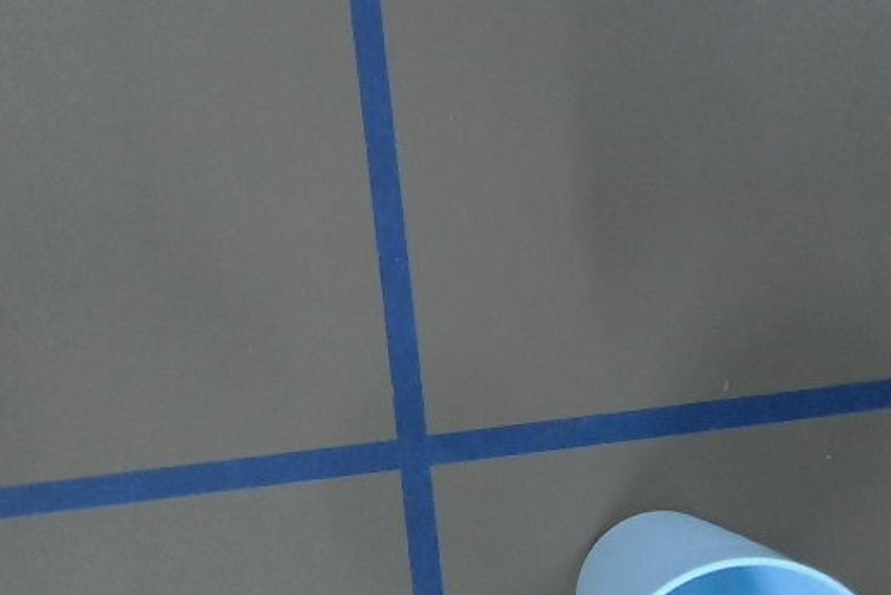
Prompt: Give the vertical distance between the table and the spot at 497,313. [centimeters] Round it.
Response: 0 cm

